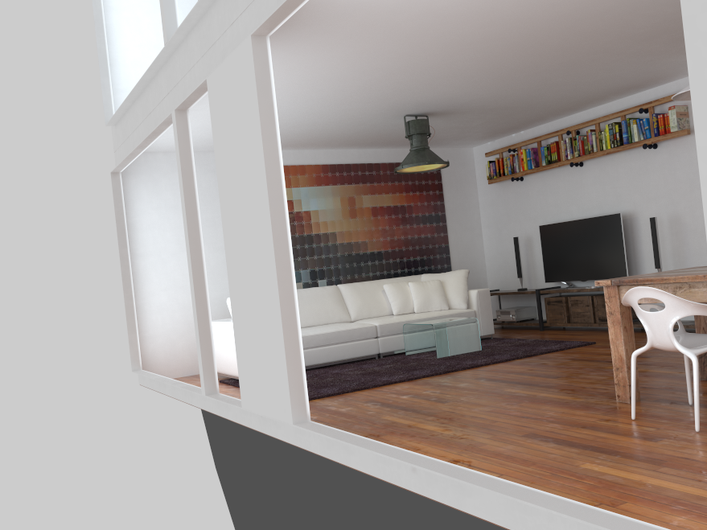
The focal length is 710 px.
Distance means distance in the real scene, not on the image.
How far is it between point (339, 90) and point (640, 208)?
3674 mm

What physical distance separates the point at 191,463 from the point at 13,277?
119 inches

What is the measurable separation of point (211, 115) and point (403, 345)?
3846mm

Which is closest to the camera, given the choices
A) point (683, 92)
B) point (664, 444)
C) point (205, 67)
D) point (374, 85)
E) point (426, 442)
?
point (664, 444)

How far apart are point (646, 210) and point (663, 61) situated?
1.79 m

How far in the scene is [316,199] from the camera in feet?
28.8

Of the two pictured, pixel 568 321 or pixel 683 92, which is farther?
pixel 568 321

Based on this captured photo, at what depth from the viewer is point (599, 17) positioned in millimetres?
4956

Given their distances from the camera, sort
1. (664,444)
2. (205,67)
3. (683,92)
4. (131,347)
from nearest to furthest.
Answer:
(664,444)
(683,92)
(205,67)
(131,347)

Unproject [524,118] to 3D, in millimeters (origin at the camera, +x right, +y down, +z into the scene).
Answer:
(1973, -1694, 8305)

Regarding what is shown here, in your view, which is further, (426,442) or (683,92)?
(683,92)

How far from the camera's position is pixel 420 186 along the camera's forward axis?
9.54m

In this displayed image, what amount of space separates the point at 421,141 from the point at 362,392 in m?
2.96

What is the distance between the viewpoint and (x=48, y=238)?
8594 mm

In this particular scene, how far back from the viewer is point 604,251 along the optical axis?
7.93 metres

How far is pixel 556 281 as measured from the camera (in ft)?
28.2

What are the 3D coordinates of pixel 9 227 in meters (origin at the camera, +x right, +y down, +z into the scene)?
(-4.02, -0.44, 8.28)

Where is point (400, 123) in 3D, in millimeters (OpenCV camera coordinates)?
(508, -1542, 7798)

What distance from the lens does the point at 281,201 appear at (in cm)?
383

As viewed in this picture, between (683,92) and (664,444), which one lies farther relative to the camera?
(683,92)

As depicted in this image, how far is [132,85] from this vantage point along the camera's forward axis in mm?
7798

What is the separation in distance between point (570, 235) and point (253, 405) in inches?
207

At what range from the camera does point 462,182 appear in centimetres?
990
